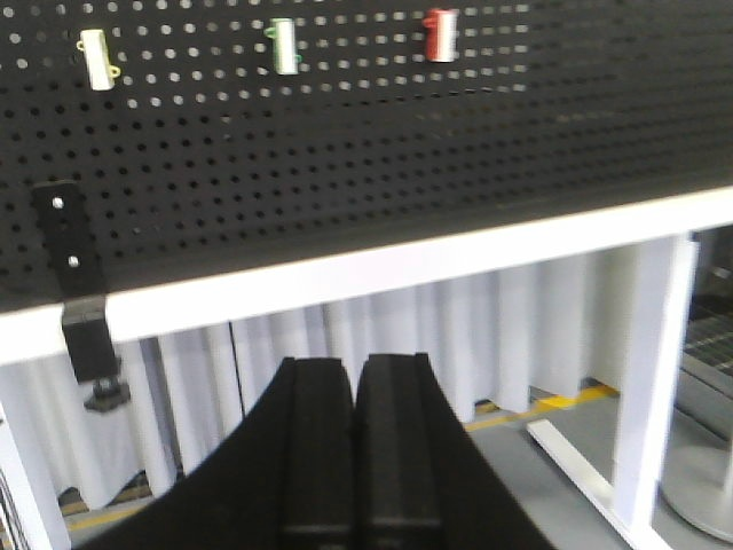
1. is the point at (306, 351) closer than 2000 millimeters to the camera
yep
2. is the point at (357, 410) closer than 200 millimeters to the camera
yep
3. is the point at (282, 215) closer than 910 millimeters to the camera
yep
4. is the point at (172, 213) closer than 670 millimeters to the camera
yep
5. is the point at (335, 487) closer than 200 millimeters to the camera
yep
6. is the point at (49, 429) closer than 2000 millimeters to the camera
yep
